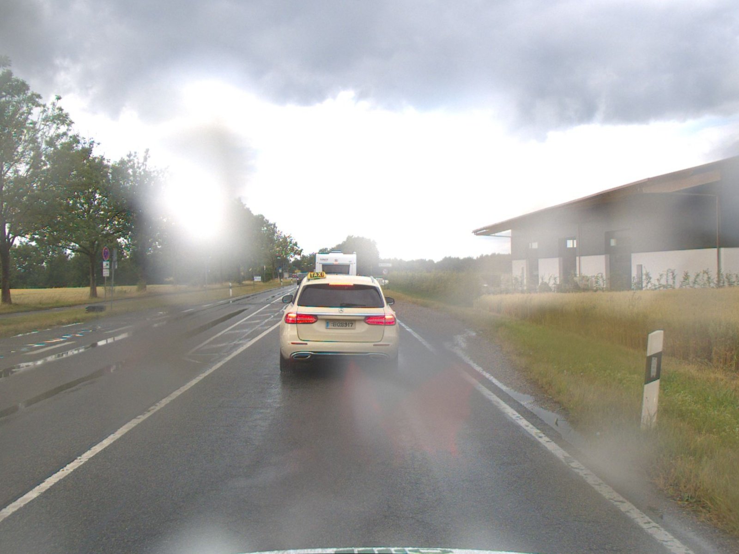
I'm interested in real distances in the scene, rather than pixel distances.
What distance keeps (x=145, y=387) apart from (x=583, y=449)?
5907mm

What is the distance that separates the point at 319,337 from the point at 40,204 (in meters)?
30.7

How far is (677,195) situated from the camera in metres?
52.8

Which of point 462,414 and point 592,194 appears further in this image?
point 592,194

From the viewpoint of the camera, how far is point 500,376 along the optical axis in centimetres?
1137

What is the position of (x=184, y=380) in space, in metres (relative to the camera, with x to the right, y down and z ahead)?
(-2.64, 1.41, 10.60)

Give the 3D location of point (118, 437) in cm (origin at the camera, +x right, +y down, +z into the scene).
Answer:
(-237, 144, 700)

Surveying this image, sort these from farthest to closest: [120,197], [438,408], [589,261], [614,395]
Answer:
1. [589,261]
2. [120,197]
3. [438,408]
4. [614,395]

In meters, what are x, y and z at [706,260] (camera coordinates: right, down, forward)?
(21.98, -1.04, 49.12)

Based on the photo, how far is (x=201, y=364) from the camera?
41.2ft

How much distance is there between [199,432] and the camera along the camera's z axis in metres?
7.21

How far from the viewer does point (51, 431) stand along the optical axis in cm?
733

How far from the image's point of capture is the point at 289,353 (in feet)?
34.9

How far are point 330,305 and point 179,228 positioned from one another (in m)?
60.1

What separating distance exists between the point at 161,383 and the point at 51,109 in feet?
112

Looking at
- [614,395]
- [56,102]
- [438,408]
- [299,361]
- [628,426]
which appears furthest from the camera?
[56,102]

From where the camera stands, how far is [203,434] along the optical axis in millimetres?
7109

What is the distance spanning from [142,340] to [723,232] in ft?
132

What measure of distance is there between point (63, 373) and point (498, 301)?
81.8 ft

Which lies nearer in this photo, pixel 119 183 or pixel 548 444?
pixel 548 444

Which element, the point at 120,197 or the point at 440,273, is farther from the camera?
the point at 440,273

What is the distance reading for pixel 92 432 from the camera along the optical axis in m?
7.18

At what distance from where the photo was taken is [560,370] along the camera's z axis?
10.6m
